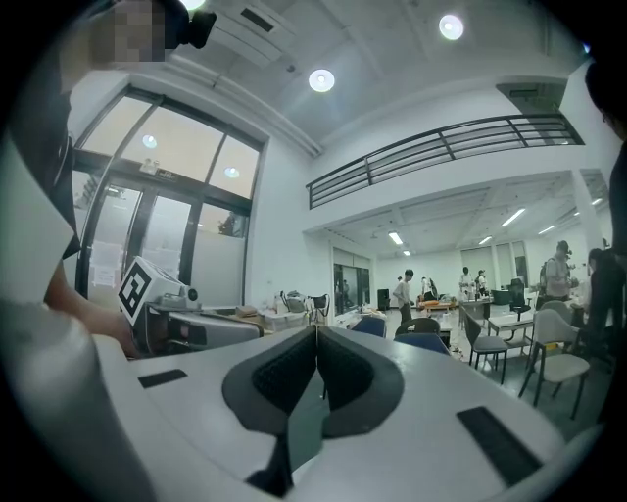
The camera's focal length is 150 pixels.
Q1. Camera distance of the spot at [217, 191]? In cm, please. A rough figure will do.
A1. around 253 cm

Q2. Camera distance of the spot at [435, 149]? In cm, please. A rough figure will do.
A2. around 204 cm

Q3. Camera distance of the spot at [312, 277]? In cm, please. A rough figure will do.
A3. around 384 cm

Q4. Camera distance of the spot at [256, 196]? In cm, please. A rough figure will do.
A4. around 302 cm

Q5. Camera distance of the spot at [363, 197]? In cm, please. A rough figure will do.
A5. around 277 cm

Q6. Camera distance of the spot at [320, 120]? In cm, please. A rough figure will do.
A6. around 328 cm

